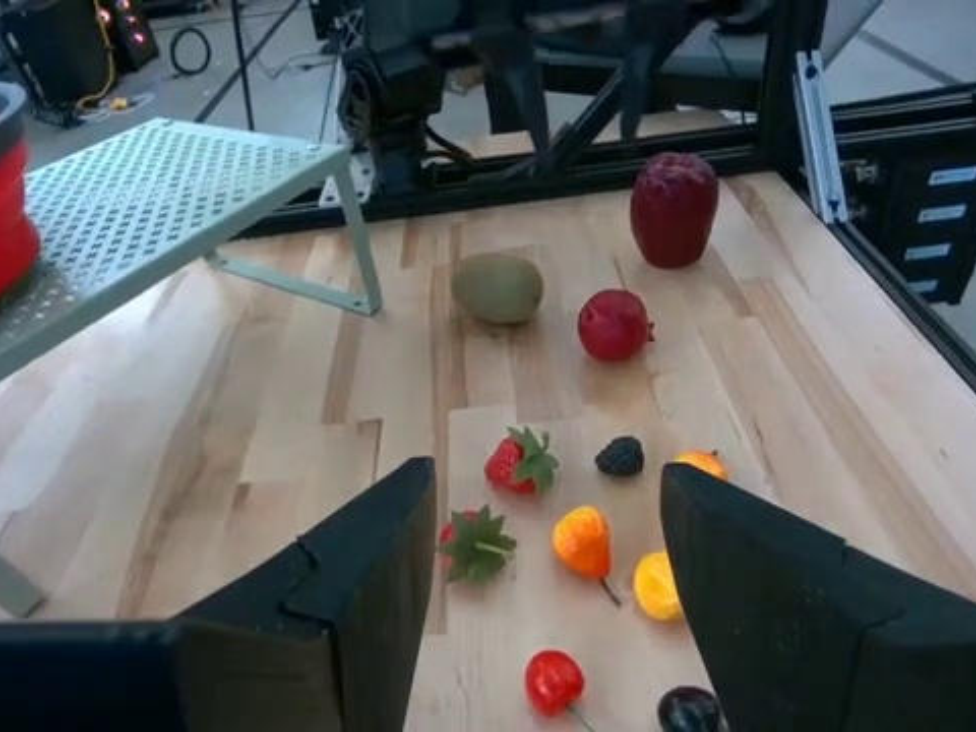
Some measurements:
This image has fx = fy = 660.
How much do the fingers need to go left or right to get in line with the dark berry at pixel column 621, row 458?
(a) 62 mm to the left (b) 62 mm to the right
(b)
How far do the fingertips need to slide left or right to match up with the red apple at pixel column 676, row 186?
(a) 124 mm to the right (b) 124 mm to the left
(a)
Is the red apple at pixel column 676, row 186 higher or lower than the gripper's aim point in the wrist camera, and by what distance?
19 mm up.
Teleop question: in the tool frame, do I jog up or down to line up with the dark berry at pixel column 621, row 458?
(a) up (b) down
(b)
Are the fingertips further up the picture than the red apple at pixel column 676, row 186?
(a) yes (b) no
(b)
